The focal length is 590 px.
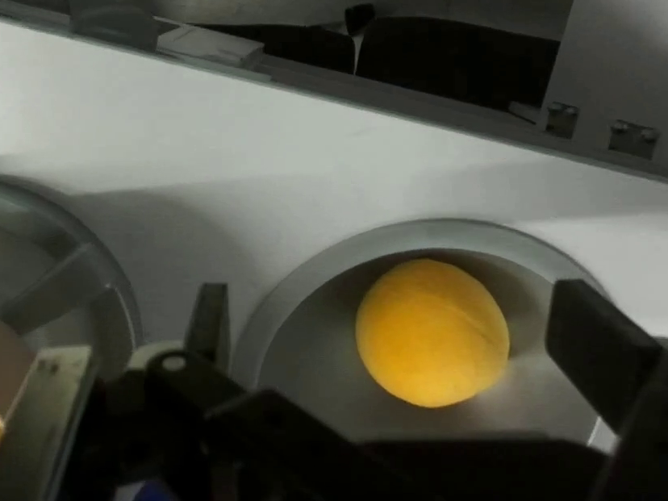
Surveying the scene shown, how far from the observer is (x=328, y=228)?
8.87 inches

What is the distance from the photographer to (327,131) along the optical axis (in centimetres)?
21.1

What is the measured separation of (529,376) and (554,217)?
0.075 metres

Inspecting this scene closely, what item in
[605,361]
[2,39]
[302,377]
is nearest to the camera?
[605,361]

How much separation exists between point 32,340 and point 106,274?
5.0 centimetres

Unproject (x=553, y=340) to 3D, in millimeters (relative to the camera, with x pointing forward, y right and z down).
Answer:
(161, 57, 23)

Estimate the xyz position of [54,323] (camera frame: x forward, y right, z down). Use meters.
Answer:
(0.230, -0.112, 0.029)

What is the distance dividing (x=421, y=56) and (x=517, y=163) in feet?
1.384

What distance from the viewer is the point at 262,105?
20.6 centimetres

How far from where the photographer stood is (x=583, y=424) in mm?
264

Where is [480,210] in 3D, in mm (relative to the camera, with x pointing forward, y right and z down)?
(225, 54, -15)

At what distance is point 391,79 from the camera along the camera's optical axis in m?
0.608

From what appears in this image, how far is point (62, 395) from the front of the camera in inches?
3.88

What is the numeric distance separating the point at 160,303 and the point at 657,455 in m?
0.187

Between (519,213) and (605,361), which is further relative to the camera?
(519,213)

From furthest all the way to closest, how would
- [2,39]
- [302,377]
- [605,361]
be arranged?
[302,377] > [2,39] > [605,361]

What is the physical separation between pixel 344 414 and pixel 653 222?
0.147 m

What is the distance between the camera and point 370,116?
210 millimetres

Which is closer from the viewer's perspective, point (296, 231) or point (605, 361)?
point (605, 361)

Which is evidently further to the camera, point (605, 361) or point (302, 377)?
point (302, 377)

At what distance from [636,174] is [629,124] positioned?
0.169 metres

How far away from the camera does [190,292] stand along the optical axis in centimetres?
23.2

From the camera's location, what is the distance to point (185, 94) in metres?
0.204
